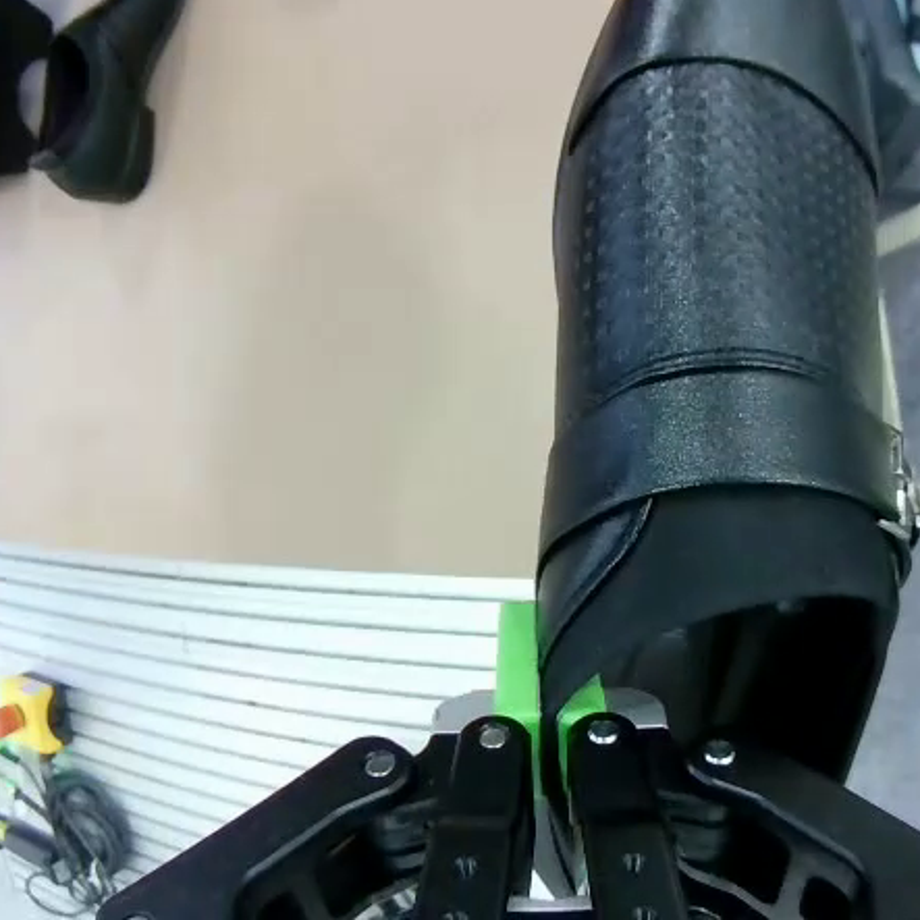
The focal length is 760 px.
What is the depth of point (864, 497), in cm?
11.2
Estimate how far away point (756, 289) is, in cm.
12.3
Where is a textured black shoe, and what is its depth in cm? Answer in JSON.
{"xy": [725, 565], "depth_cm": 10.8}
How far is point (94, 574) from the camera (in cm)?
72.2
